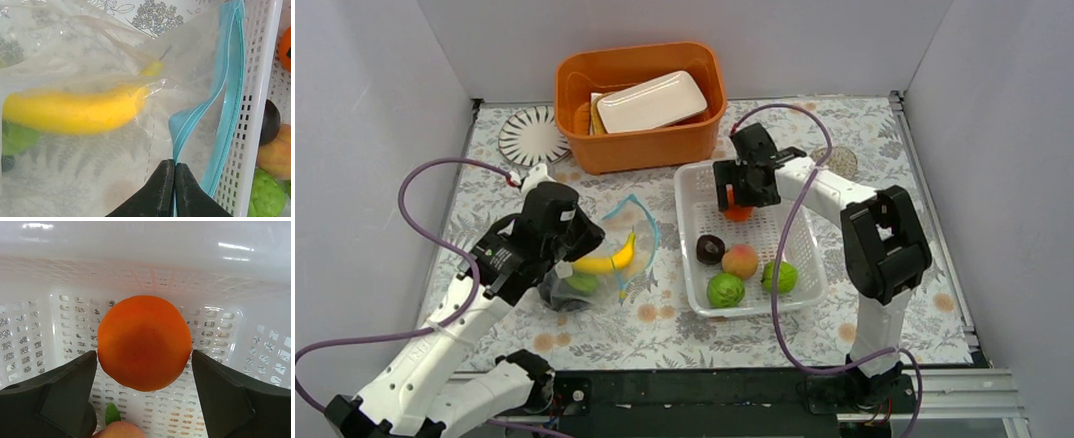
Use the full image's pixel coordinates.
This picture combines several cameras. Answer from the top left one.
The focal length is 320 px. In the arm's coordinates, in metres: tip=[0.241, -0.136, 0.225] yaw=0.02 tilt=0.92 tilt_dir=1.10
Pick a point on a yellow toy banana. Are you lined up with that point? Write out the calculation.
Yellow toy banana: at (73, 108)
Where the gripper would land if lowered straight down: (87, 138)
Offset right in the picture ≈ -0.013 m
Offset up in the picture ≈ 0.025 m
Picture right, in the arm's axes = (cos(yaw), sin(yaw)) = (cos(0.02), sin(0.02)) = (1.000, 0.020)
Picture up, in the arm's axes = (-sin(yaw), cos(yaw)) = (-0.020, 1.000)
Move = offset right · picture right + offset up · picture up = -0.013 · (1.000, 0.020) + 0.025 · (-0.020, 1.000) = (-0.013, 0.025) m
New position = tip + move = (0.241, -0.136) + (-0.013, 0.025) = (0.228, -0.111) m
Length of the move = √((-0.013)² + 0.025²) = 0.028 m
Lined up (within 0.02 m)? 0.028 ≥ 0.02, so no
